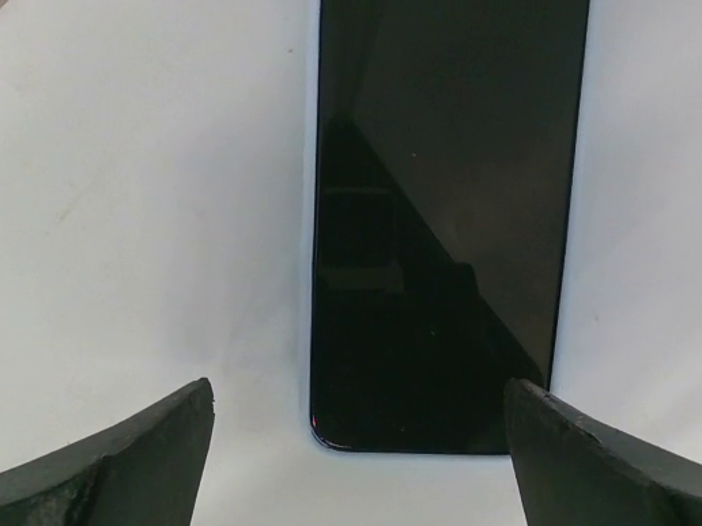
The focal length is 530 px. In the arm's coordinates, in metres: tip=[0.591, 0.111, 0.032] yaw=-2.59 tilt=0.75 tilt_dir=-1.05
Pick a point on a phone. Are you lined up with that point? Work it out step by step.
Phone: at (446, 231)
Going straight down, the gripper lands at: (355, 386)
Gap right in the picture ~ 0.026 m
Gap up in the picture ~ 0.045 m
Picture right, in the arm's axes = (cos(yaw), sin(yaw)) = (cos(-2.59), sin(-2.59)) = (-0.852, -0.524)
Picture up, in the arm's axes = (-sin(yaw), cos(yaw)) = (0.524, -0.852)
Move = gap right * picture right + gap up * picture up = 0.026 * (-0.852, -0.524) + 0.045 * (0.524, -0.852) = (0.001, -0.052) m
New position = tip + move = (0.591, 0.111) + (0.001, -0.052) = (0.592, 0.059) m
Length of the move = sqrt(0.001**2 + (-0.052)**2) = 0.052 m
Lined up (within 0.02 m)? 0.052 >= 0.02, so no
